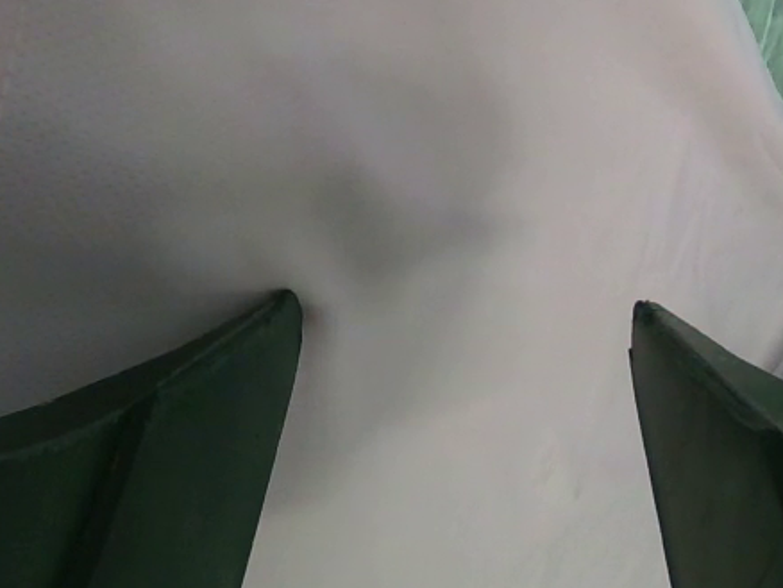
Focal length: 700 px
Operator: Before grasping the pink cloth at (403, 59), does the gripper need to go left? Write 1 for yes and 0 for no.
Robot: 1
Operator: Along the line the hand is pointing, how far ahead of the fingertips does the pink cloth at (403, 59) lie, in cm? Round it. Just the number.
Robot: 4
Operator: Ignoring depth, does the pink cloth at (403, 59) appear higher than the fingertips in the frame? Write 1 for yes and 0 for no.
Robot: 1
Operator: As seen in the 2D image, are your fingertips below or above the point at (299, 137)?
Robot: below
